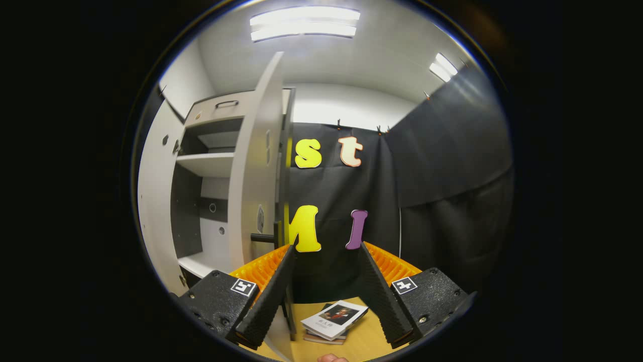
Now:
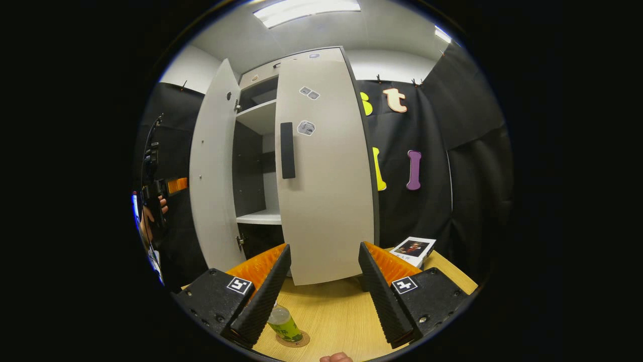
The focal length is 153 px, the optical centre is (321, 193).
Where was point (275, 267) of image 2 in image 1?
on the gripper
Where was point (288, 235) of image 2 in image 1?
hidden
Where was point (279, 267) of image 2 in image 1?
on the gripper
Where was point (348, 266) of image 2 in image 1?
hidden
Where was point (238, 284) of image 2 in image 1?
on the gripper
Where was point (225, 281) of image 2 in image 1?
on the gripper
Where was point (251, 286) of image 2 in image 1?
on the gripper
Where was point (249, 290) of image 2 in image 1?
on the gripper
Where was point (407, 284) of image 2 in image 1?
on the gripper
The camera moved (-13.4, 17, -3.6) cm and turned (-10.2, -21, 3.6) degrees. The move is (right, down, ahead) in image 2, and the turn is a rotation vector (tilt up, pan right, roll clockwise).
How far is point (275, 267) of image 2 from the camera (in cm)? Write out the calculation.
Same point in image 1: it moves with the camera, so can't triangulate
Depth: about 10.1 cm
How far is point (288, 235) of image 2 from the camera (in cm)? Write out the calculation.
Same point in image 1: hidden, so can't triangulate
Depth: about 31.5 cm
